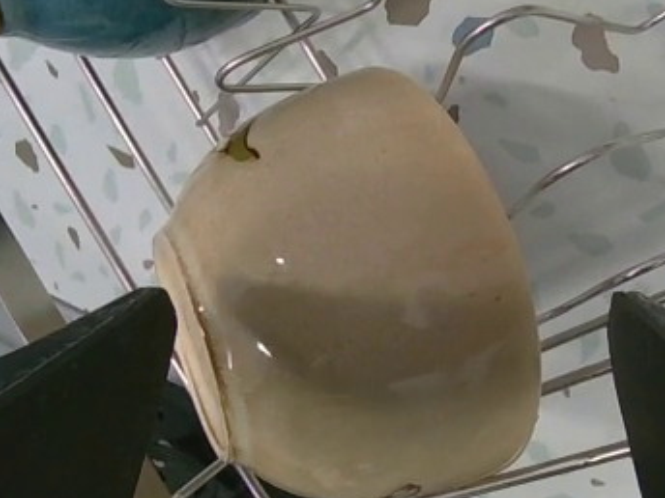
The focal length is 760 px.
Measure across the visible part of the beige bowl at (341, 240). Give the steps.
Actual span ≈ 9.7 cm
Opposite edges: (295, 97), (400, 497)
Span in the image = sqrt((400 - 295)^2 + (497 - 97)^2) = 414 px
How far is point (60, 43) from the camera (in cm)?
20.6
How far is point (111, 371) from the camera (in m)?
0.120
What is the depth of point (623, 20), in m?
0.224
